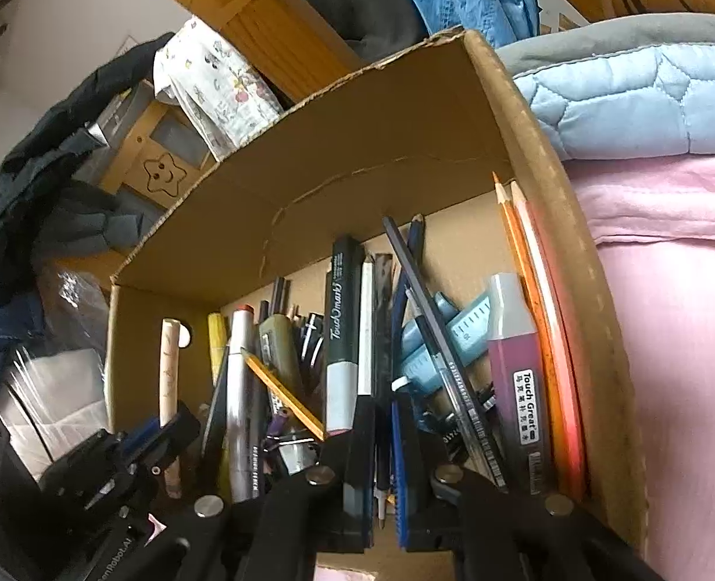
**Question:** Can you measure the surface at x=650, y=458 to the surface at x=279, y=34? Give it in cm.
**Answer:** 28.1 centimetres

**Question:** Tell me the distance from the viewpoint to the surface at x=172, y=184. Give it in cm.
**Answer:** 64.5 centimetres

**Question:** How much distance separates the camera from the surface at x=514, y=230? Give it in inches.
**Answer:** 5.9 inches

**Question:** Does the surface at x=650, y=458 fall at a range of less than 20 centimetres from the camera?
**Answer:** yes

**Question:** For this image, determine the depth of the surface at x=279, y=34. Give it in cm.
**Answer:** 15.5 centimetres

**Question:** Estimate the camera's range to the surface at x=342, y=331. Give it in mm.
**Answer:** 186 millimetres

